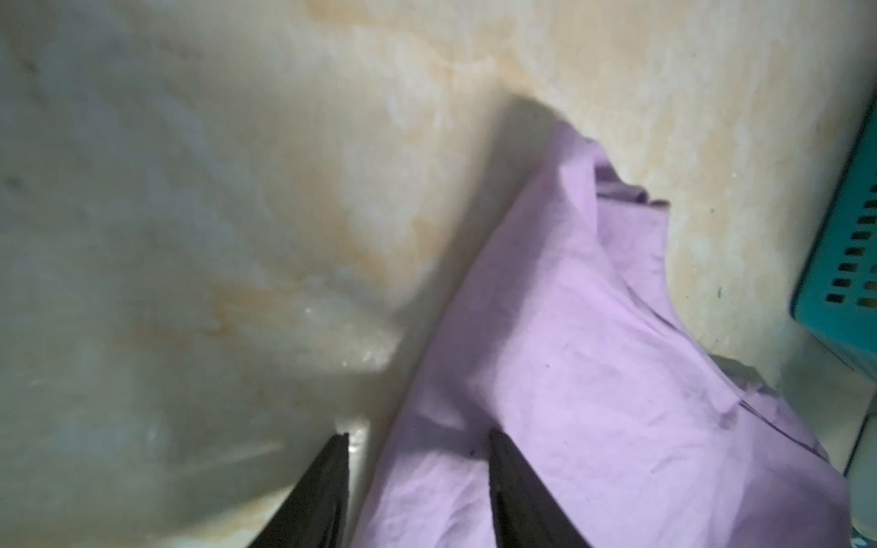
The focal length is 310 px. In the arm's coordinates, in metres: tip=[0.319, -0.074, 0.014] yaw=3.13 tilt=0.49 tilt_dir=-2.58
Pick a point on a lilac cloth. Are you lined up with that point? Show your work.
Lilac cloth: pixel (671, 459)
Where the gripper would land: (429, 446)
Gap right in the picture: about 0.133 m
Gap up in the picture: about -0.051 m
Picture right, in the arm's axes = (cos(yaw), sin(yaw)) = (cos(3.13), sin(3.13)) = (-1.000, 0.012)
Picture up, in the arm's axes = (-sin(yaw), cos(yaw)) = (-0.012, -1.000)
Move = gap right * picture right + gap up * picture up = 0.133 * (-1.000, 0.012) + (-0.051) * (-0.012, -1.000) = (-0.132, 0.053) m
Goal = tip + move = (0.319, -0.074) + (-0.132, 0.053) = (0.187, -0.021) m
Length of the move = sqrt((-0.132)^2 + 0.053^2) = 0.142 m
Lined up (within 0.02 m)? 0.142 >= 0.02, so no
